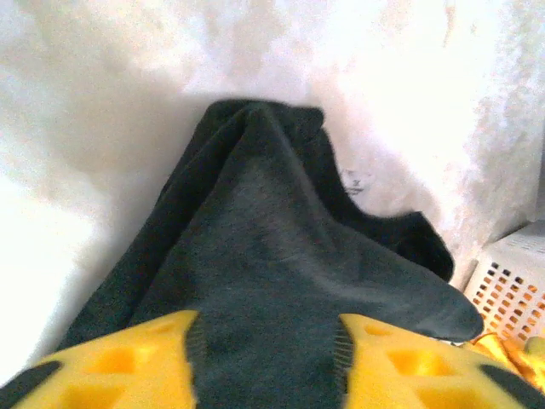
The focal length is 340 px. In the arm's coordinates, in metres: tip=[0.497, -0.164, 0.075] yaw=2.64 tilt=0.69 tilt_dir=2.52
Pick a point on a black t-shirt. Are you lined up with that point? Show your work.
Black t-shirt: pixel (272, 230)
Going straight down, the gripper lands at: (208, 267)
Offset right in the picture ~ 0.023 m
Offset up in the picture ~ 0.009 m
Picture right, in the arm's axes = (cos(yaw), sin(yaw)) = (cos(2.64), sin(2.64)) = (-0.877, 0.481)
Picture up, in the arm's axes = (-sin(yaw), cos(yaw)) = (-0.481, -0.877)
Move = offset right * picture right + offset up * picture up = 0.023 * (-0.877, 0.481) + 0.009 * (-0.481, -0.877) = (-0.025, 0.003) m
Goal = tip + move = (0.497, -0.164) + (-0.025, 0.003) = (0.472, -0.161) m
Distance to move = sqrt((-0.025)**2 + 0.003**2) = 0.025 m
Lined up (within 0.02 m)? 0.025 >= 0.02, so no
